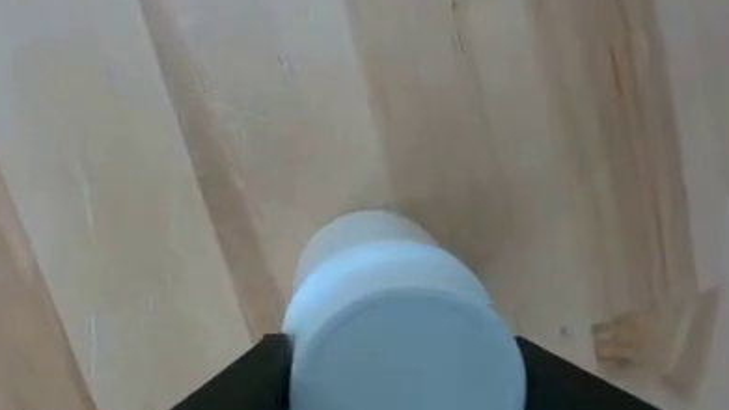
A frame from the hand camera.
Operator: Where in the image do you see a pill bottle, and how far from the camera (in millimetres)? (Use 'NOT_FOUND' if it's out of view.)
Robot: (x=403, y=362), 86 mm
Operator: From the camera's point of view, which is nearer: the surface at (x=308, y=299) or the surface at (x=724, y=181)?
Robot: surface at (x=308, y=299)
